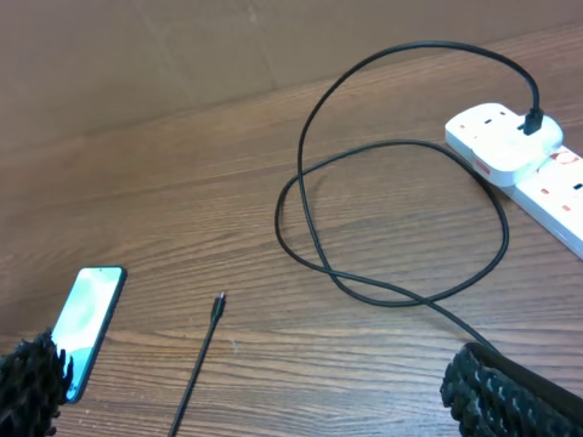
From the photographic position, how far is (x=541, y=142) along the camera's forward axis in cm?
35.1

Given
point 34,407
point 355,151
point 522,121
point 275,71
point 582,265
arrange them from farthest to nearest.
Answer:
1. point 275,71
2. point 355,151
3. point 522,121
4. point 582,265
5. point 34,407

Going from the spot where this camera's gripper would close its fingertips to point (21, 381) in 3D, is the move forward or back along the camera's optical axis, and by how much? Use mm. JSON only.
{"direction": "back", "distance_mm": 21}

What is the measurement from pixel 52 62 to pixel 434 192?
593 millimetres

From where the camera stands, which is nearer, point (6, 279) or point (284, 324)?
point (284, 324)

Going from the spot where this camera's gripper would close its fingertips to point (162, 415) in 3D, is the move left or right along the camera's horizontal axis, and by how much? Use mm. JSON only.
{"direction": "left", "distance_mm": 117}

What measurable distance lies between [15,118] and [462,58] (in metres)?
0.751

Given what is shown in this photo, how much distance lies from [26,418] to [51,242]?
1.875ft

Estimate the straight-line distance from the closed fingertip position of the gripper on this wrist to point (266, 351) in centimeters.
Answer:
29.6

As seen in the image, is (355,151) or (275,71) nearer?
(355,151)

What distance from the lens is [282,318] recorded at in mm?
390

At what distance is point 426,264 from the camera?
37.9 cm

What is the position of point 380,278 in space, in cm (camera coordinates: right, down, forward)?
(8.5, 5.7, 38.3)

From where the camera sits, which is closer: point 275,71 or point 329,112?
point 329,112

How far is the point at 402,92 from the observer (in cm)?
52.0

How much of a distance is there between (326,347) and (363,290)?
0.065m

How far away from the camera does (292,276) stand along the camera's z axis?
41.3 centimetres

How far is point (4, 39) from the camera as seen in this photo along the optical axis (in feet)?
1.856

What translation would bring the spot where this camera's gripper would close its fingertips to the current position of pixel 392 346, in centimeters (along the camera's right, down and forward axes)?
(9.3, 7.6, 25.1)

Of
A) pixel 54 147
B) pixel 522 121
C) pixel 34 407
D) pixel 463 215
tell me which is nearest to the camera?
pixel 34 407

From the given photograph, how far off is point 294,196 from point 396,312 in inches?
7.19

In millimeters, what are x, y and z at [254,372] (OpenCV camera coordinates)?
(-35, 144, 367)

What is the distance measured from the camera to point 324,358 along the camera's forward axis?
35.7 centimetres

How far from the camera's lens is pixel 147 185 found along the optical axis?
22.42 inches

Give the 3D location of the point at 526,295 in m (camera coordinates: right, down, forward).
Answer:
(0.195, 0.064, 0.339)

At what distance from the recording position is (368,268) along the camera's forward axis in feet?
1.289

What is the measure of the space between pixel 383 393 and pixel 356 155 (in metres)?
0.267
